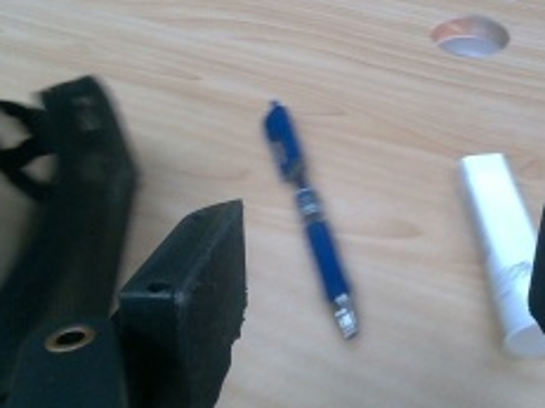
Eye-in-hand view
> What is the depth value of the point at (119, 255) (cm)? Reply in plain English.
I'd say 21.9cm.
> Which is closer to where the photo was taken from, the point at (397, 338) or the point at (211, 194)? Reply in plain English.
Going with the point at (397, 338).
> checking depth order, the point at (435, 90) or the point at (312, 222) nearer the camera? Reply in plain English.
The point at (312, 222), it seems.
> What is the distance between the camera and the point at (126, 211) (cm)? Reply in plain English.
About 23.6cm from the camera.
> how far away is the blue pen near (312, 220) from the camera in this shot
(in cm) Reply in plain English.
It's about 22.7cm away.
> Work out how far the point at (340, 88) is from the camera's viewpoint. (in cm) Reply in plain English.
30.1cm from the camera.
> Estimate how far the point at (397, 338) lies from the point at (312, 222) in the physical scene. (in cm) Reply in plain English.
I get 6.3cm.
> Could you tell me how far apart the blue pen near (312, 220) and the point at (126, 211) really are (cm)? Reply in plain English.
They're about 8.2cm apart.
